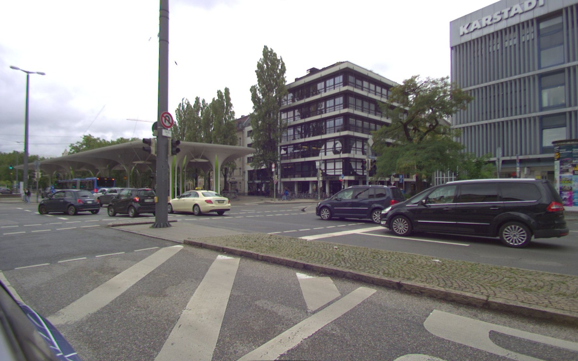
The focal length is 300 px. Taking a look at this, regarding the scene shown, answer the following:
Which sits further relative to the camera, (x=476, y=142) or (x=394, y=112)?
(x=476, y=142)

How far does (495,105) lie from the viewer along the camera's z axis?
3217cm

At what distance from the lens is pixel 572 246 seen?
7.51 metres

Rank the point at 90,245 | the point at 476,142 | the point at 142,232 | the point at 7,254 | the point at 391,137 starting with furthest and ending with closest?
1. the point at 476,142
2. the point at 391,137
3. the point at 142,232
4. the point at 90,245
5. the point at 7,254

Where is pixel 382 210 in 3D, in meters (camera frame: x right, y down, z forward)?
(4.12, 1.26, 12.64)

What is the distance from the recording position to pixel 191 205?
679 inches

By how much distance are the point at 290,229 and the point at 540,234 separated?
7.12m

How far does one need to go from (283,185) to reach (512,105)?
40.3 meters

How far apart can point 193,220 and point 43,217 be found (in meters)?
9.01

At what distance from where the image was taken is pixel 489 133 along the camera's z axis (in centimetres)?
3228

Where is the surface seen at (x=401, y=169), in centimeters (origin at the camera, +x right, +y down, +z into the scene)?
(730, -63, 1871)

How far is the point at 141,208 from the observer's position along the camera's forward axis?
15687 millimetres

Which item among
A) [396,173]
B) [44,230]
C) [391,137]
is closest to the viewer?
[44,230]

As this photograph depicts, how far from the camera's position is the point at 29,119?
3408 cm

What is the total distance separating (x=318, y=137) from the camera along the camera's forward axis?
52760 millimetres

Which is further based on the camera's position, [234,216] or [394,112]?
[394,112]

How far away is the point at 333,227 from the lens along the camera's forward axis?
37.9 ft

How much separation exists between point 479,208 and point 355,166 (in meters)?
43.7

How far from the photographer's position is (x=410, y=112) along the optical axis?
64.1 feet

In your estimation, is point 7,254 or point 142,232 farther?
point 142,232

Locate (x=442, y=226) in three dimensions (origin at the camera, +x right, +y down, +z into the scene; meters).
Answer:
(4.49, 1.30, 8.57)

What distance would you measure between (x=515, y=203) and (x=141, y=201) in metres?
15.7

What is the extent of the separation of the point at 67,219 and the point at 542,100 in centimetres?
3982
